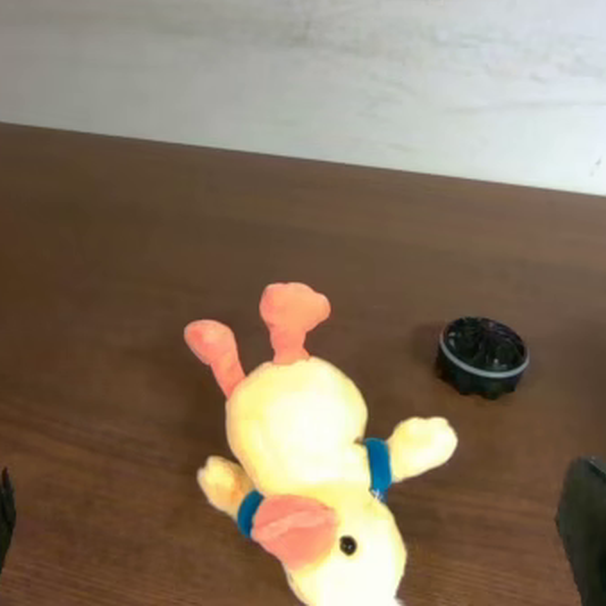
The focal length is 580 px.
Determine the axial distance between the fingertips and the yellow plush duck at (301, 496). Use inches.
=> 3.8 in
